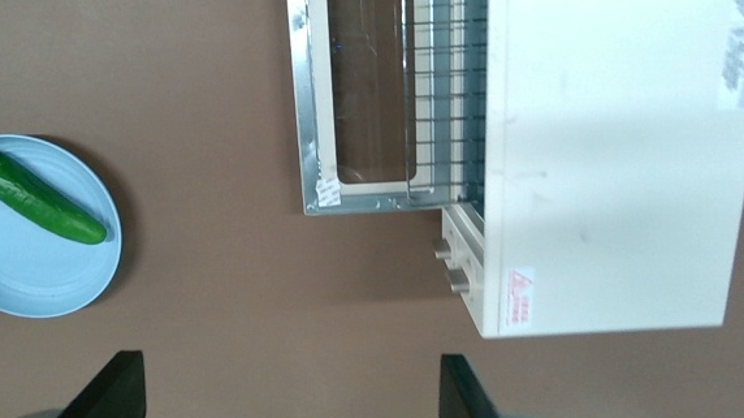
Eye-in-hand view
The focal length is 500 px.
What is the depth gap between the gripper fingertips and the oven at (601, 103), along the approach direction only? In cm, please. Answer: about 22 cm
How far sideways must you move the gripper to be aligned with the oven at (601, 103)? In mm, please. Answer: 203 mm to the right
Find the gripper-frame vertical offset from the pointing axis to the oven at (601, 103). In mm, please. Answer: 83 mm up
